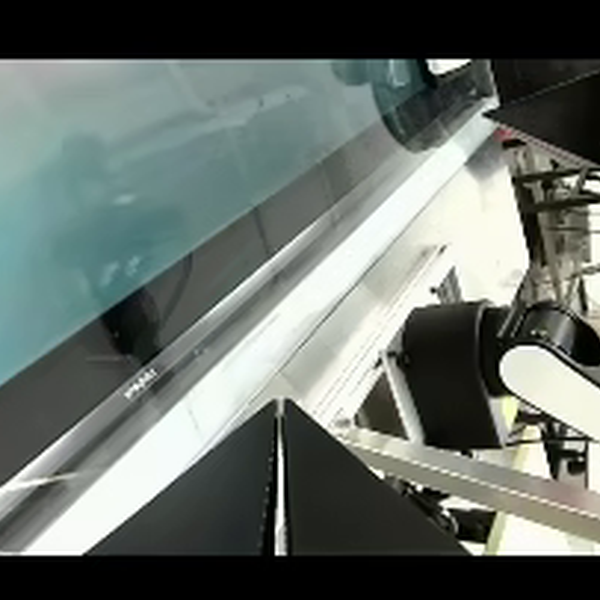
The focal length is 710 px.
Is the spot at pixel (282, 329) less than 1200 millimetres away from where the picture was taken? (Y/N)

Y

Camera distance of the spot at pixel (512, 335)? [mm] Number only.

608

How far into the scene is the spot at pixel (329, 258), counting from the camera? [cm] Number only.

59.9

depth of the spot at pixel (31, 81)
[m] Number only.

0.376

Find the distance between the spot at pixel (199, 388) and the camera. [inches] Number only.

17.5

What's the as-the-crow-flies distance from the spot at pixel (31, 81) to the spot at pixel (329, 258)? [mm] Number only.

291

